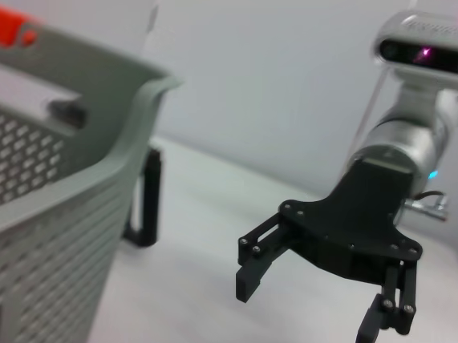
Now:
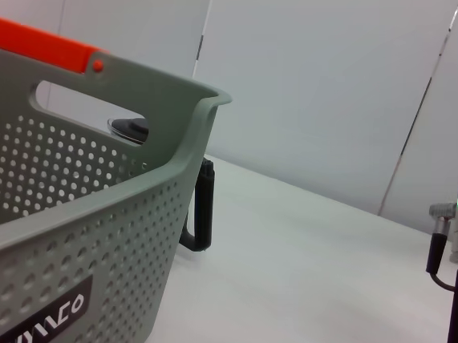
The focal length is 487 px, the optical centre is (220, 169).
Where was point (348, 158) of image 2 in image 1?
[304, 144]
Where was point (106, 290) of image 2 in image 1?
[21, 318]
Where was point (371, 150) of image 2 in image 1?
[327, 136]
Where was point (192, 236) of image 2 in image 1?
[140, 228]
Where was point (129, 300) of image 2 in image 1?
[54, 322]
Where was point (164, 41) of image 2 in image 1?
[111, 13]
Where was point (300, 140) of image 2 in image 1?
[255, 124]
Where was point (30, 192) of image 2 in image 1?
out of view
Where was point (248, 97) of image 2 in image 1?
[202, 77]
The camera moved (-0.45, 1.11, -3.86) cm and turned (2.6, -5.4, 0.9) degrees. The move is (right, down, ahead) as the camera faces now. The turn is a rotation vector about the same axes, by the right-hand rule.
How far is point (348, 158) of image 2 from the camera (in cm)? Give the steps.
In image 1: (304, 144)
Lens distortion: small
Corrected for the turn = (304, 144) rotated by (-2.6, 5.4, -0.9) degrees = (352, 164)
Shift in y = 164 − 158 = 6 px, too small to triangulate
Depth by eye ≈ 81.7 cm
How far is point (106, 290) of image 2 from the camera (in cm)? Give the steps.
In image 1: (21, 318)
Lens distortion: small
Corrected for the turn = (21, 318) rotated by (-2.6, 5.4, -0.9) degrees = (73, 340)
Shift in y = 340 − 290 = 50 px
Pixels from centre = 340 − 169 = 171 px
Depth = (focal length × move down − pixels from centre × move ahead) / shift = (487 × 1.11 − 171 × (-3.86)) / 50 = (540.57 − (-660.06)) / 50 = 1200.63 / 50 = 24.0 cm
